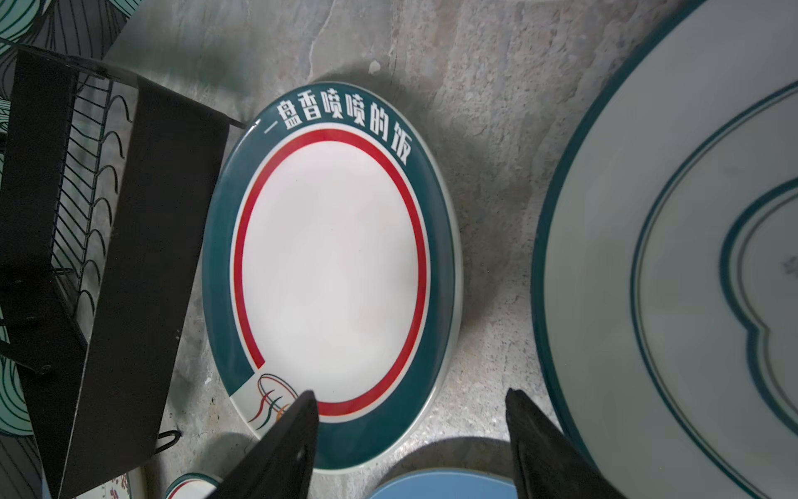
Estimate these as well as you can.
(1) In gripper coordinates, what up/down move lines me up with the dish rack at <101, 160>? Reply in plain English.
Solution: The gripper should go 2.6 cm up.
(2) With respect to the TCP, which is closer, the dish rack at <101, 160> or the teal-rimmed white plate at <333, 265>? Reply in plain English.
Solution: That's the teal-rimmed white plate.
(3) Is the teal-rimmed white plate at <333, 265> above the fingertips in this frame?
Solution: Yes.
